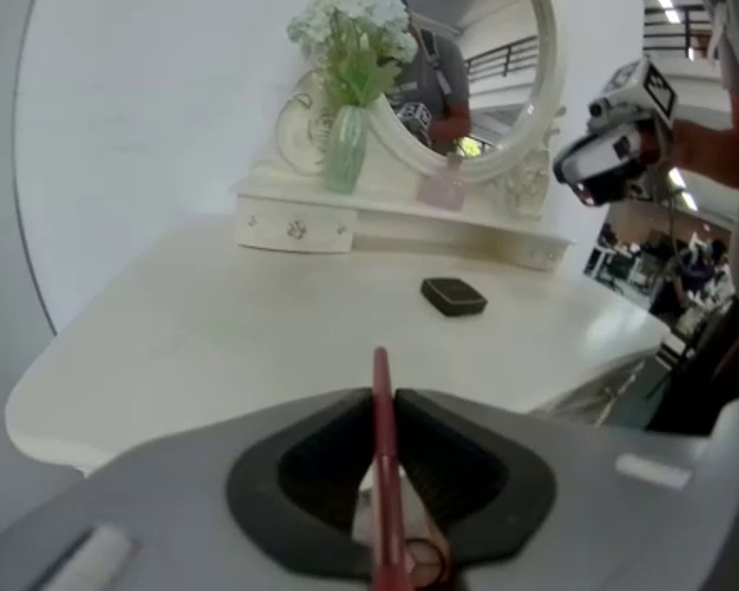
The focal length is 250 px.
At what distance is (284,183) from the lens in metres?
0.358

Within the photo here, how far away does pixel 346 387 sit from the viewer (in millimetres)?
181

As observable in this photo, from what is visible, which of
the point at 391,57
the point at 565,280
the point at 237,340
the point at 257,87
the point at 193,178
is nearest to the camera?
the point at 237,340

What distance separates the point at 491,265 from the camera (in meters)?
0.491

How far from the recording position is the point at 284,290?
268 millimetres

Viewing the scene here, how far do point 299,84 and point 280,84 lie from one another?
1.54 inches

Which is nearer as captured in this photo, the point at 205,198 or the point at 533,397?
the point at 533,397

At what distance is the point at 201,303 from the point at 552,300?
0.511 m

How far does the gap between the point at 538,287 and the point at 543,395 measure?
0.311 m

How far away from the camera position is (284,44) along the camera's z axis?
304 millimetres

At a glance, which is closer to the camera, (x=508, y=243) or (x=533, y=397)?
(x=533, y=397)

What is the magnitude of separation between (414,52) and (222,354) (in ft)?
1.487

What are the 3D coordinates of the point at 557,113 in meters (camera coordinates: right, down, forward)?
(0.463, -0.437, 0.430)

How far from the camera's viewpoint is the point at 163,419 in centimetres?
12.4

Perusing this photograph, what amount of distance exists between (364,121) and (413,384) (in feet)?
1.110

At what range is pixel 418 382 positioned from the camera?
0.196 m

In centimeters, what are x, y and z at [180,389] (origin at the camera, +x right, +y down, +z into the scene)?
(-12.5, 6.5, 14.5)

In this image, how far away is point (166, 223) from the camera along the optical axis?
41.0cm

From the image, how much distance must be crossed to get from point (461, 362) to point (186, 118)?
0.562 m

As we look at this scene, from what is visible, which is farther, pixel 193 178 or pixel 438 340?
pixel 193 178

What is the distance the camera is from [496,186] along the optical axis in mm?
516

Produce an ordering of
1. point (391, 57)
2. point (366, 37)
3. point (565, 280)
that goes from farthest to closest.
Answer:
point (565, 280), point (391, 57), point (366, 37)

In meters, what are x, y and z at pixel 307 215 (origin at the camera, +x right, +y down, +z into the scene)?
(-0.087, -0.110, 0.333)
